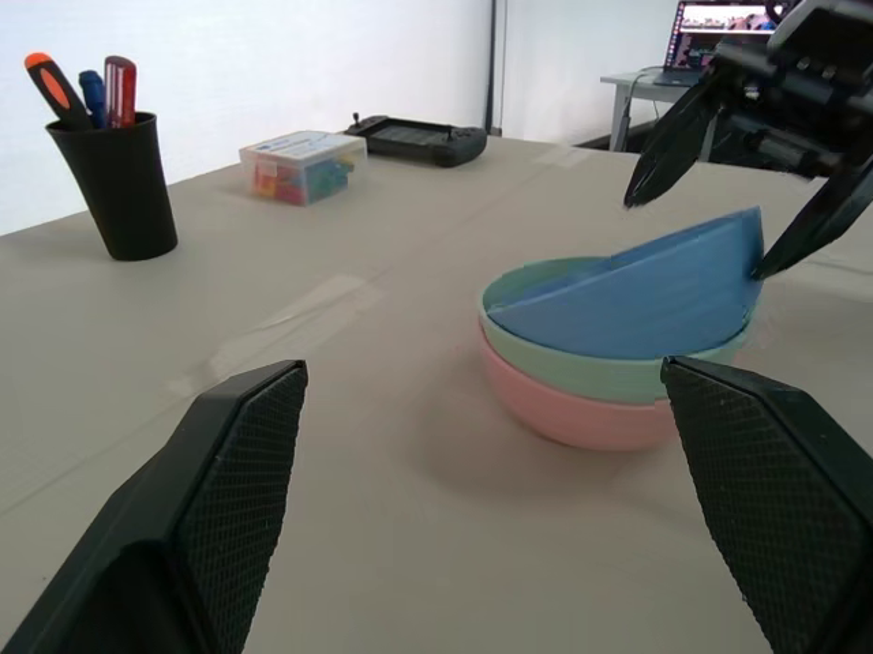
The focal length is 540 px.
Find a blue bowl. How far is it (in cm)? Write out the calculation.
Position in the image: (677, 293)
Edge pixels: (621, 254), (653, 357)
Size in pixels = √((653 − 621)² + (357 − 254)²) = 108 px
Actual size ≈ 4.8 cm
Depth = focal length × actual size / size in pixels = 540 × 4.8 / 108 = 24.0 cm
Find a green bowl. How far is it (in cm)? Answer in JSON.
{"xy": [610, 380], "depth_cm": 23.5}
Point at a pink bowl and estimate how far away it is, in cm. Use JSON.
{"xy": [574, 421], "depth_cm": 25.6}
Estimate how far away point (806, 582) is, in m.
0.064
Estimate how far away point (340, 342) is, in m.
0.380
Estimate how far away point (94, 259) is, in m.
0.524
